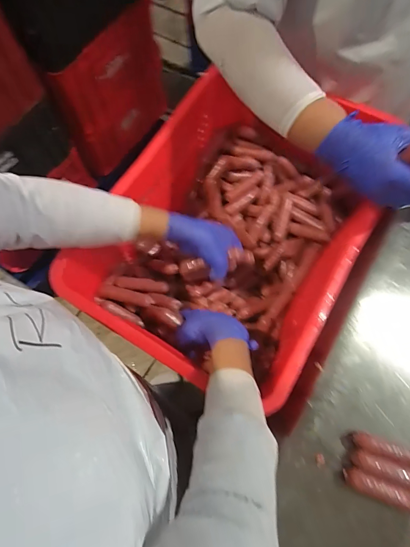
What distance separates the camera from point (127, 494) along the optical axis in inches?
7.65

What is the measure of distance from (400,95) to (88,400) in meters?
0.637

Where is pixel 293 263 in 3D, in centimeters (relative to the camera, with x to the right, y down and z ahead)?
(16.8, -1.7, 62.5)

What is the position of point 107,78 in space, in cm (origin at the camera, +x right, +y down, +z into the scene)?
(-40.2, -79.7, 138.8)

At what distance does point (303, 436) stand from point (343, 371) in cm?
10.1

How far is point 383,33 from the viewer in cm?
47.8

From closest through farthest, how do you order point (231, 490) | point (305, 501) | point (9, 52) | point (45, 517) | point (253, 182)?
point (45, 517) < point (231, 490) < point (305, 501) < point (253, 182) < point (9, 52)

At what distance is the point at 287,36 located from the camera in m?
0.505

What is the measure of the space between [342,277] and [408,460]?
0.231m

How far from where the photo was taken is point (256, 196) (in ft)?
2.216

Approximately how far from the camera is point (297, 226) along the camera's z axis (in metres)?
0.637

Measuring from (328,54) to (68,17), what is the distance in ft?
3.394

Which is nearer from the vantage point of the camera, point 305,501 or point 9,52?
point 305,501

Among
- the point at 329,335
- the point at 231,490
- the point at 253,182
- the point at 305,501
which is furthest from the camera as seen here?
the point at 253,182

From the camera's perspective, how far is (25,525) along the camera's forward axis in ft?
0.434

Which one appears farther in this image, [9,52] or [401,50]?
[9,52]

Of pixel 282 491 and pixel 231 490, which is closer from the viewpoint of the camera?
pixel 231 490

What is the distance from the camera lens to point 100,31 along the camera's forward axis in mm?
1189

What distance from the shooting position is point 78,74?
1.338 metres

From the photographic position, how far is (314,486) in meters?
0.383

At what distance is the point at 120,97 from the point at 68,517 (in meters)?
1.620

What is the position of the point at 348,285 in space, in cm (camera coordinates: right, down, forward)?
(20.2, 1.8, 46.1)

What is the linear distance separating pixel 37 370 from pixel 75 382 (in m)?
0.030
